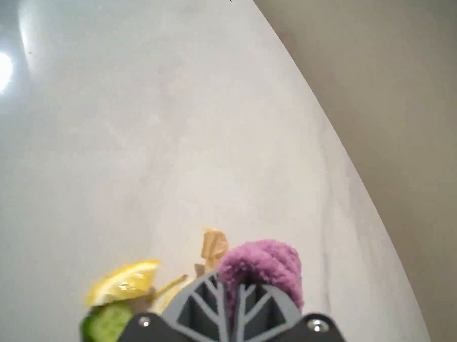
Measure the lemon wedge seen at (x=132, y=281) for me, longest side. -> approx. 31 mm
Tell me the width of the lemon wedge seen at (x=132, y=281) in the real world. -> approx. 15 mm
